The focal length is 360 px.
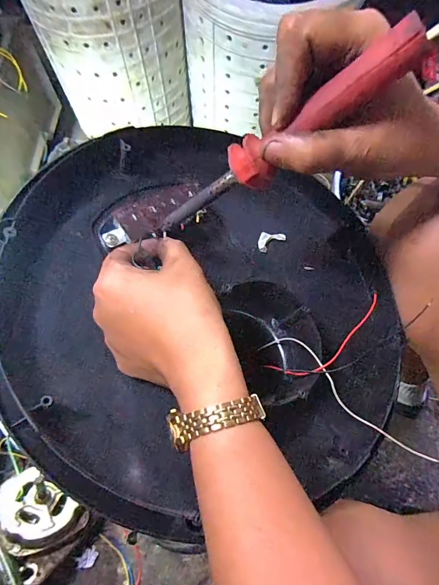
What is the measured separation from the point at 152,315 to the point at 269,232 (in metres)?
0.176

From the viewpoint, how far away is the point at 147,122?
73.2 cm

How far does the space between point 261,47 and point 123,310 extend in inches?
20.06

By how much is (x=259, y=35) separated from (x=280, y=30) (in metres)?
0.435

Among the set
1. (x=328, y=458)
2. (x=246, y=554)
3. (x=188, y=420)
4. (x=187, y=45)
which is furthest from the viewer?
(x=187, y=45)

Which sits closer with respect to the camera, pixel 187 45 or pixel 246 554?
pixel 246 554

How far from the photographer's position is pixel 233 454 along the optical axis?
0.165 meters

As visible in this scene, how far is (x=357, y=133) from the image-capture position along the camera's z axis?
0.652 ft

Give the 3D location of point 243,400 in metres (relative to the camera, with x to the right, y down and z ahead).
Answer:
(0.013, 0.057, 0.183)

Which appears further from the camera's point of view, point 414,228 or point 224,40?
point 224,40

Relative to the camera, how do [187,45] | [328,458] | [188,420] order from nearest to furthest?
[188,420]
[328,458]
[187,45]

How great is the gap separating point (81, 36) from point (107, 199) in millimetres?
425

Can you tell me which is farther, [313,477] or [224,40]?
[224,40]

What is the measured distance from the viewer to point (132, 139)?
315mm

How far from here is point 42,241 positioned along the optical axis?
0.274 metres

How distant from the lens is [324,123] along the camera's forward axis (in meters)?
0.198

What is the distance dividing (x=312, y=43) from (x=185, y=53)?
611mm

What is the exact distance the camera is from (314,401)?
0.978ft

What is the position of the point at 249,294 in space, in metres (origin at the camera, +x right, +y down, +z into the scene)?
(0.029, 0.004, 0.336)

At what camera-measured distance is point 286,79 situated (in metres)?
0.186

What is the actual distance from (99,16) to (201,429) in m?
0.624

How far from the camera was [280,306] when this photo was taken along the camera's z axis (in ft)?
1.101

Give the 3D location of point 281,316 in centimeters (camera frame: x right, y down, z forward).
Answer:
(5.8, 2.4, 33.1)
